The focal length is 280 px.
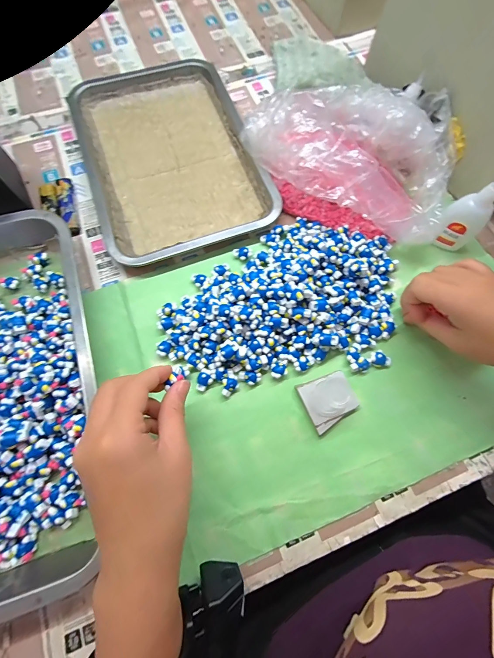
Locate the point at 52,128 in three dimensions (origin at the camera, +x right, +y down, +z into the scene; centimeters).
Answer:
(-27.4, -28.2, 39.6)

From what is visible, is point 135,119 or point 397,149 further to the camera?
point 135,119

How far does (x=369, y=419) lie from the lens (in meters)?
0.278

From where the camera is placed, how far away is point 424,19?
37.2 cm

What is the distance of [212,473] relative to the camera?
10.36 inches

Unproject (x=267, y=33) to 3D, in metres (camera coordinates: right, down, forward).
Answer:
(0.034, -0.492, 0.468)

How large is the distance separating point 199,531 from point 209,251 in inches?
11.38

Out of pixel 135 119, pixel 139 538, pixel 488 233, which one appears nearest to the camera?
pixel 139 538

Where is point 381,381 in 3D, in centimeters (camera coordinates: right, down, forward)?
(14.0, 5.5, 29.2)

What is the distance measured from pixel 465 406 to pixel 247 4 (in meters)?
0.714

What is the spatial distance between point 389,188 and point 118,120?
37.8 centimetres

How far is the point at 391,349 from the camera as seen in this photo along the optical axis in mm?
303

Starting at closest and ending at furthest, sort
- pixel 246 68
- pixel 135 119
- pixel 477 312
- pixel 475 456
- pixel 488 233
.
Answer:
pixel 477 312, pixel 475 456, pixel 488 233, pixel 135 119, pixel 246 68

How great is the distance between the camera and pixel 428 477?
263 millimetres

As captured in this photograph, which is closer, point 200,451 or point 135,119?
point 200,451

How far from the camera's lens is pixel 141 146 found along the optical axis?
1.261 ft

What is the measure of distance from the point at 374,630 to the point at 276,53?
0.668 meters

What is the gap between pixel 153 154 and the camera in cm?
38.1

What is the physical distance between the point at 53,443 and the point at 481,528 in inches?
19.50

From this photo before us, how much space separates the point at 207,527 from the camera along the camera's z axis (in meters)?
0.251

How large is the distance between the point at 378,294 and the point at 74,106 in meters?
0.467

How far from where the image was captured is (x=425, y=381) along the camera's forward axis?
11.55 inches

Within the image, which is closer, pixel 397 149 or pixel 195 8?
pixel 397 149
